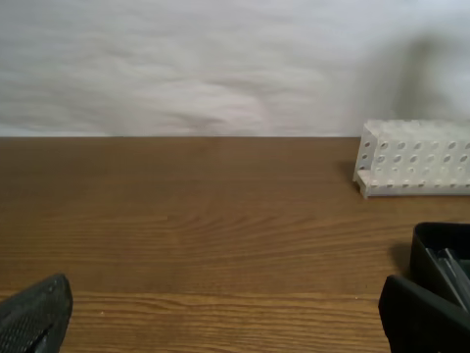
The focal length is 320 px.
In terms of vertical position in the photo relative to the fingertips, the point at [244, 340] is further down.
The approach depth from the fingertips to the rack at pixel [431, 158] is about 0.34 m.
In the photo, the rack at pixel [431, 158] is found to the right of the gripper.
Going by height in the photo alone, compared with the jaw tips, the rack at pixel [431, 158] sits higher.
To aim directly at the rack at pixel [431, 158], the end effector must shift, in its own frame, down.
